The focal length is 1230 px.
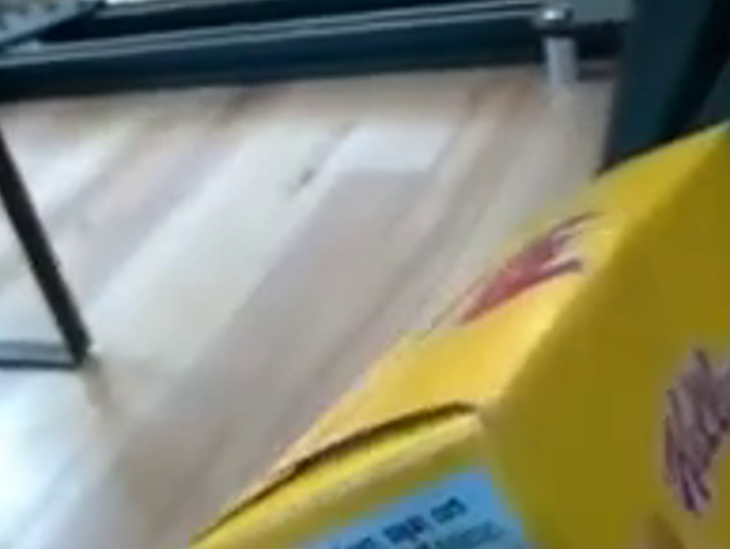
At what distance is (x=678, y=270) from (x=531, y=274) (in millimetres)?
14

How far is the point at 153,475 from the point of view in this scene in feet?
1.07

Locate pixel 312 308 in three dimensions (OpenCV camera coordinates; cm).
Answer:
(-1.7, 1.2, 38.5)

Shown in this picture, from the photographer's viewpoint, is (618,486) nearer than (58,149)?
Yes

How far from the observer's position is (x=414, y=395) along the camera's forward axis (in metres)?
0.10

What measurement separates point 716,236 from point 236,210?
344mm

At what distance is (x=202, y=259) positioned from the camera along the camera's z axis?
43.1 centimetres

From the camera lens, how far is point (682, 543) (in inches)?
3.98

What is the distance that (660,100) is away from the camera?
159 mm

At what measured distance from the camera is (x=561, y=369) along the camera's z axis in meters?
0.10

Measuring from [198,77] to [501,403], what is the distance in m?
0.51

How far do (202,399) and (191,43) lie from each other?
276mm

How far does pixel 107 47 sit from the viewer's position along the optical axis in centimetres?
61.2

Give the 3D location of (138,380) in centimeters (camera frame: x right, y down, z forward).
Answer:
(-7.0, 3.3, 37.2)

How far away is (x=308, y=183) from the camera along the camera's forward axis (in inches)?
18.43

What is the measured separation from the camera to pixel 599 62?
487 mm

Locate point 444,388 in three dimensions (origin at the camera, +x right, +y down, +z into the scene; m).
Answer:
(0.006, 0.009, 0.098)

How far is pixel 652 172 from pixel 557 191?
281 millimetres
